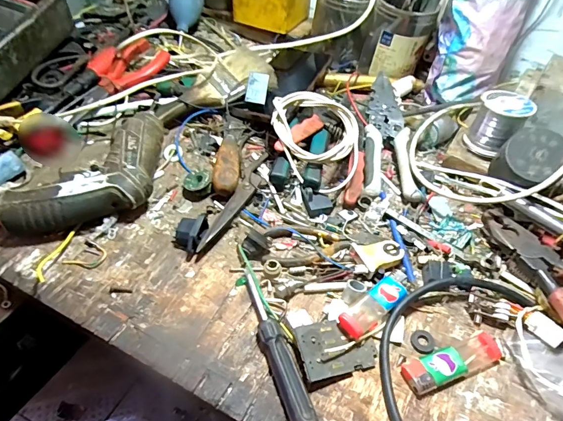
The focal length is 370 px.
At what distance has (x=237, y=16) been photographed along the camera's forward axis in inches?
23.95

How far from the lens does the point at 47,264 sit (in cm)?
31.6

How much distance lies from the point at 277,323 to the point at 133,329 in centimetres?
11.7

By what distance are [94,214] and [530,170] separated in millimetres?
414

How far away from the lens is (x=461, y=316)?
0.325 meters

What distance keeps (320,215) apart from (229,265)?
0.110 metres

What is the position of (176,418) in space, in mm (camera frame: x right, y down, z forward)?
(-289, 576, 971)

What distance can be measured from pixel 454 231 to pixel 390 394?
0.612 ft

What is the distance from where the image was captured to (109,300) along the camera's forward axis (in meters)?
0.306

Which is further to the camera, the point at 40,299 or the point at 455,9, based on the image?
the point at 455,9

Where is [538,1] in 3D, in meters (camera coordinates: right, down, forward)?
(0.323, -0.260, 0.508)

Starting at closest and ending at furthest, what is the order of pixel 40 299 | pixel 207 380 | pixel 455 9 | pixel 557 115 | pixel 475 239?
1. pixel 207 380
2. pixel 40 299
3. pixel 475 239
4. pixel 557 115
5. pixel 455 9

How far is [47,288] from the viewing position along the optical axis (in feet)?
1.006

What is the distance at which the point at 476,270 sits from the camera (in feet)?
1.174

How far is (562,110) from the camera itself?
1.381 ft

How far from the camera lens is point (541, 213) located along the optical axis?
1.199 ft

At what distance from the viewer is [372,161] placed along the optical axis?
0.430 m

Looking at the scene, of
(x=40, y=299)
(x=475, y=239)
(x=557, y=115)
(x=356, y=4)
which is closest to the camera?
(x=40, y=299)

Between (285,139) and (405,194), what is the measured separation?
0.142 meters

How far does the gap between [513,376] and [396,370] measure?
0.097 m

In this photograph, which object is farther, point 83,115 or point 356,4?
point 356,4

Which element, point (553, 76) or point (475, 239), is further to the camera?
point (553, 76)

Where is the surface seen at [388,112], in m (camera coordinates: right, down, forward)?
(0.131, -0.118, 0.480)
